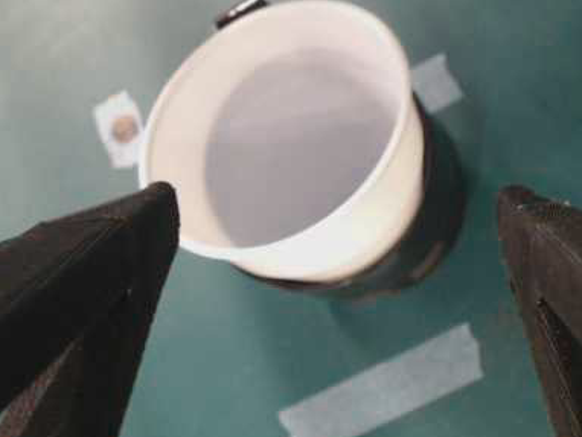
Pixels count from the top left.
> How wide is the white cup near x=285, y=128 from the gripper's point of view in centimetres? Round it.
About 8 centimeters.
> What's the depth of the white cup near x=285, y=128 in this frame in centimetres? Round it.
About 28 centimeters.
